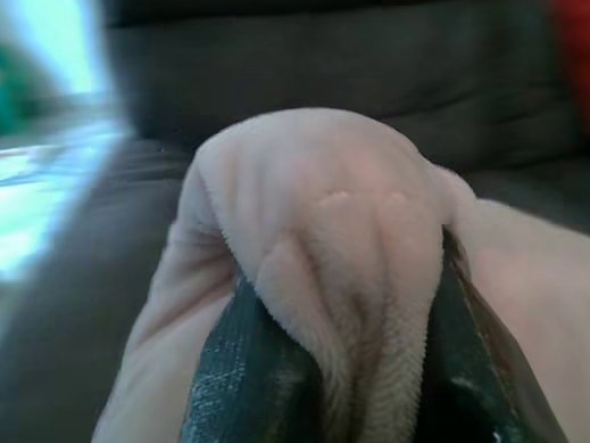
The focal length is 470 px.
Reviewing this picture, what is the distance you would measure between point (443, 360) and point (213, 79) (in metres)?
0.791

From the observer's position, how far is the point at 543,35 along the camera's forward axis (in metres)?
0.824

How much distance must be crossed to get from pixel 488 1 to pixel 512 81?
155 mm

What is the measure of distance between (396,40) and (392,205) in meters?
0.819

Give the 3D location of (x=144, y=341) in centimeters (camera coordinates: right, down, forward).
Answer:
(-3.7, 2.9, 11.5)

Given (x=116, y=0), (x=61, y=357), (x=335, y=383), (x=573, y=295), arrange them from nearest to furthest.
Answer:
(x=335, y=383) < (x=573, y=295) < (x=61, y=357) < (x=116, y=0)

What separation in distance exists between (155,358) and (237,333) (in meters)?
0.057

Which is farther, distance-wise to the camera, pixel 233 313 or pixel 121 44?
pixel 121 44

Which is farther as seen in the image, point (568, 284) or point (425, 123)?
point (425, 123)

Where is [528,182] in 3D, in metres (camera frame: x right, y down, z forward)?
(0.424, -0.071, 0.812)

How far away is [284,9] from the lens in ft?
2.592

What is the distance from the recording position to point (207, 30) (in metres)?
0.790

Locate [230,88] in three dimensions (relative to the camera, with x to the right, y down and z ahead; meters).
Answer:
(-0.110, -0.230, 0.786)

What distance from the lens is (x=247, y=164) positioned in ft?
0.247

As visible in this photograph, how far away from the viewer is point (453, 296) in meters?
0.062

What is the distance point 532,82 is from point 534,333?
902 mm

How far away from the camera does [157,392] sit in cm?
10.0

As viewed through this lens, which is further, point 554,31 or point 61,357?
point 554,31

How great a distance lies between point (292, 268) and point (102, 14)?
0.894 metres

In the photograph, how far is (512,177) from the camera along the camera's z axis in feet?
2.737

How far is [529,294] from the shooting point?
0.314ft

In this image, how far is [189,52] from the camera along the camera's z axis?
785 mm

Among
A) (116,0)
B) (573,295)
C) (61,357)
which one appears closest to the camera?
(573,295)
